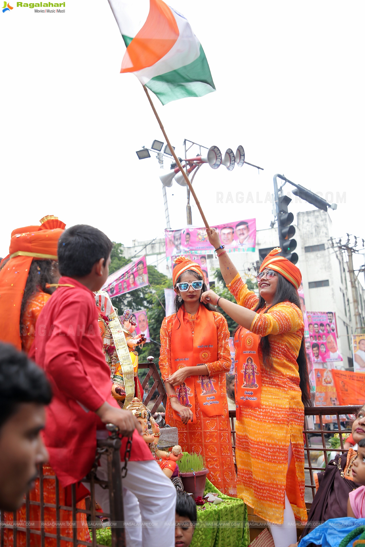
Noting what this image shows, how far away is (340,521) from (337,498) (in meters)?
0.30

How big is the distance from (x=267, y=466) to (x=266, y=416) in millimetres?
331

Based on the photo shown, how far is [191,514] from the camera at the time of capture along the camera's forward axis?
9.21 feet

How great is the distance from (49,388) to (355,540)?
222 cm

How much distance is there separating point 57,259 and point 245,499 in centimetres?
237

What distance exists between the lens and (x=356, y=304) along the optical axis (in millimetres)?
25078

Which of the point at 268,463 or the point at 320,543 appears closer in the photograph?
the point at 320,543

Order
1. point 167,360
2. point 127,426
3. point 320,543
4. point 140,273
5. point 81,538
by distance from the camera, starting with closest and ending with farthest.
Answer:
point 127,426
point 81,538
point 320,543
point 167,360
point 140,273

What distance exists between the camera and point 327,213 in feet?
82.1

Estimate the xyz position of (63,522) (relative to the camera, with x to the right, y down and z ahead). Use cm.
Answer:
(-53, 110, 191)

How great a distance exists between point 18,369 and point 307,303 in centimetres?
2636

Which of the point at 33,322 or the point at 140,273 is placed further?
the point at 140,273

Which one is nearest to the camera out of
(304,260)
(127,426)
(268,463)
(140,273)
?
(127,426)

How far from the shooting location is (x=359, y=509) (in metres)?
2.75

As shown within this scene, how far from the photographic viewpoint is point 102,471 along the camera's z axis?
180 cm

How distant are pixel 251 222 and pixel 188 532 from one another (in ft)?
39.3

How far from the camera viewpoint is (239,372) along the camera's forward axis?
11.3 feet

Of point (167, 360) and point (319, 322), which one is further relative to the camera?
point (319, 322)

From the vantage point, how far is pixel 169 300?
1334 cm

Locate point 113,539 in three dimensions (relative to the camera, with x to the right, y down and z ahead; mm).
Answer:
(-255, 986, 1606)

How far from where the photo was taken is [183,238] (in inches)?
554

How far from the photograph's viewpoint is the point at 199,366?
3643mm

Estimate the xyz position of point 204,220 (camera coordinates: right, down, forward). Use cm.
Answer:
(18, -43, 350)
